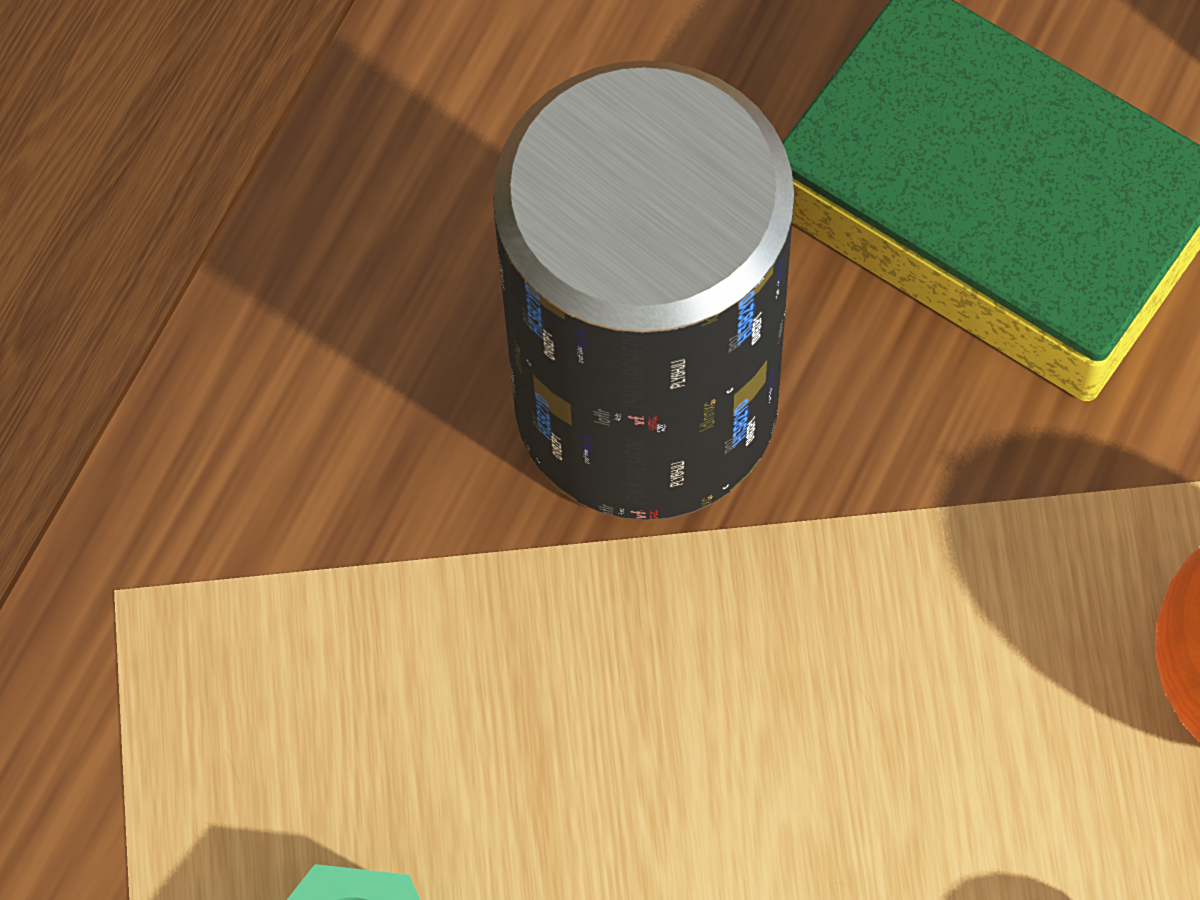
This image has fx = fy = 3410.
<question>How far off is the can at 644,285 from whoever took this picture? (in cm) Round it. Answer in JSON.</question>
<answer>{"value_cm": 74}</answer>
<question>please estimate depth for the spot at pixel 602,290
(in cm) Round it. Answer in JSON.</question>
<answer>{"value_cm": 74}</answer>
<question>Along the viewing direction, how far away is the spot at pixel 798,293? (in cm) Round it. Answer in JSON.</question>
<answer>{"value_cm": 87}</answer>
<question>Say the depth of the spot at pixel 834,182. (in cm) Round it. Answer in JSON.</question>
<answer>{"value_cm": 85}</answer>
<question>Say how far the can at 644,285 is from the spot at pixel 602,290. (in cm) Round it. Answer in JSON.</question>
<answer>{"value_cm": 1}</answer>
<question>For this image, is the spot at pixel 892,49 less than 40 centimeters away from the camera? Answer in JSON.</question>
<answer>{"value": false}</answer>
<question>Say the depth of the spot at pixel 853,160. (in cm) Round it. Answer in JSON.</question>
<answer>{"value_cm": 85}</answer>
